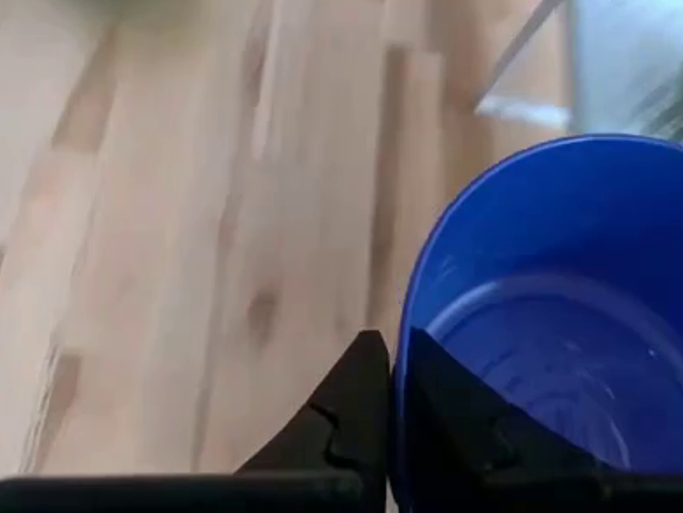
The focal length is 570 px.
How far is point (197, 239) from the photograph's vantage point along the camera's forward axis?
36.2 centimetres

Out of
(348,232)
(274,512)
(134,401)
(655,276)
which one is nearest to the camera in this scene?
(274,512)

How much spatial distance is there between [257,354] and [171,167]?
0.136 metres

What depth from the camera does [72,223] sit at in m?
0.350

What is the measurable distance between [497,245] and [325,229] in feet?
0.823

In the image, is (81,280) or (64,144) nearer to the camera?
(81,280)

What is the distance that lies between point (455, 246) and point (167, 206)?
0.277 m

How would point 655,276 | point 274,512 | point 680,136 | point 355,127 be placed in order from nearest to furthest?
point 274,512, point 655,276, point 680,136, point 355,127

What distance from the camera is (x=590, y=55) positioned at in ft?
0.951

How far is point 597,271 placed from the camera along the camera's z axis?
14.6 cm

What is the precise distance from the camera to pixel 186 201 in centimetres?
36.9

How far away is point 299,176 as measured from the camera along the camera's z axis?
1.280ft

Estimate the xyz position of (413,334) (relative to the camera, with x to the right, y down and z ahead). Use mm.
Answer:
(13, 14, 99)

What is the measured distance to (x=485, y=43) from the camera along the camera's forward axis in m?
0.460

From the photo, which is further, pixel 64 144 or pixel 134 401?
pixel 64 144

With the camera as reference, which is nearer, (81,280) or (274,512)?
(274,512)

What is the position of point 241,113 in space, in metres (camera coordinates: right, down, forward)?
(-0.070, -0.100, 0.397)

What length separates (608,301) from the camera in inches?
5.86

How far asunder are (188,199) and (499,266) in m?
0.270

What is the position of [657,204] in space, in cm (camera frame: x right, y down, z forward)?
(7.4, -1.2, 13.3)

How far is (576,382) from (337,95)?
31.8 cm

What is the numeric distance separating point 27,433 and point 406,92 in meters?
0.336

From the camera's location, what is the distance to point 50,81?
37.7cm
